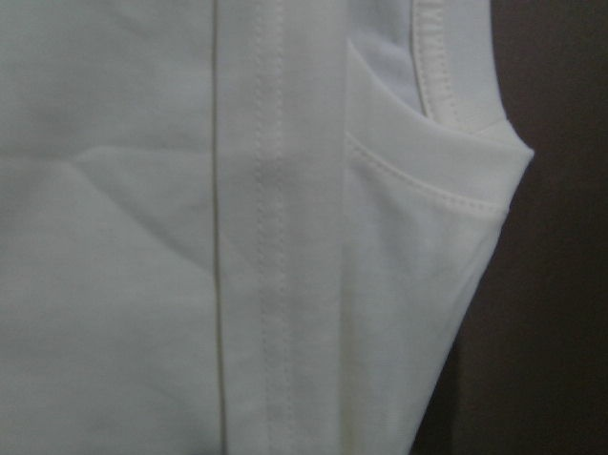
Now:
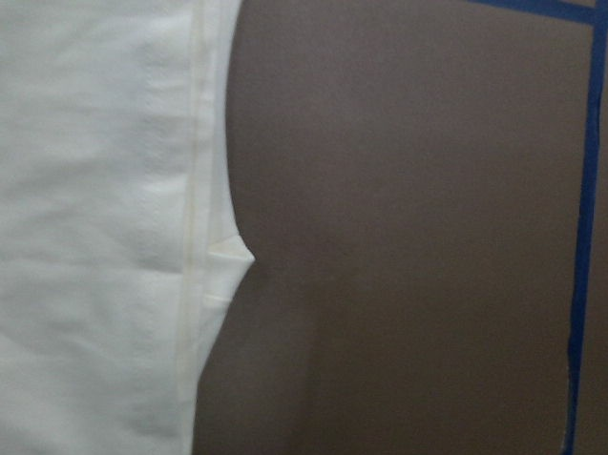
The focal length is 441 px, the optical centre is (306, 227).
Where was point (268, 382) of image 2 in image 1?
[541, 330]
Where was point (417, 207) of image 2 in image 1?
out of view
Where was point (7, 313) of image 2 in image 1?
[201, 230]
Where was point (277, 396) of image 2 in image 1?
[552, 349]
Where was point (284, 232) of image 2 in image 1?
[563, 117]
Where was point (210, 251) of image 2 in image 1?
[476, 140]
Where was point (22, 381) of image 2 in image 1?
[225, 330]
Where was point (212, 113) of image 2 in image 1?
out of view
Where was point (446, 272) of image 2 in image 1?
out of view
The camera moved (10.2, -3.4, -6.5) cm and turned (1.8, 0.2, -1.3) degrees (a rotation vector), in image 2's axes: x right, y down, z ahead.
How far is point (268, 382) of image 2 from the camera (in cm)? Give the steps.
Match in image 1: (541, 330)
Lens distortion: small
With the camera's turn undone = (541, 330) rotated by (-1.8, -0.2, 1.3) degrees = (538, 350)
Parallax in x = 538 - 268 = 270 px
Pixels from centre = 538 - 306 = 232 px
Depth = (focal length · move right - pixels from centre · move ahead) / parallax = (441 · 10.2 - 232 · (-6.5)) / 270 = (4498.2 - (-1508)) / 270 = 6006.2 / 270 = 22.2 cm
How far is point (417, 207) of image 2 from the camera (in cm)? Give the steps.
Match in image 1: out of view, so can't triangulate
Depth ≈ 23.4 cm
